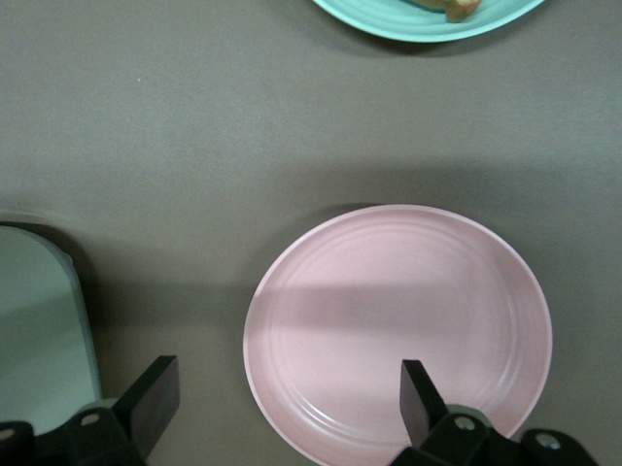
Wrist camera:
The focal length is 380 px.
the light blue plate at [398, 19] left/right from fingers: 5.9 centimeters right
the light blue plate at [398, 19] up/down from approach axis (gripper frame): 18.2 centimeters up
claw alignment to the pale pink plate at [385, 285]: 5.9 centimeters right and 2.1 centimeters up
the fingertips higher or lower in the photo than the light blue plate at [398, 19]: lower
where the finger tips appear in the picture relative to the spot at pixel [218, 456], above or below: above
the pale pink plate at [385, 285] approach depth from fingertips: 9.5 centimeters
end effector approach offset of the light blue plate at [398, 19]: 6.6 centimeters
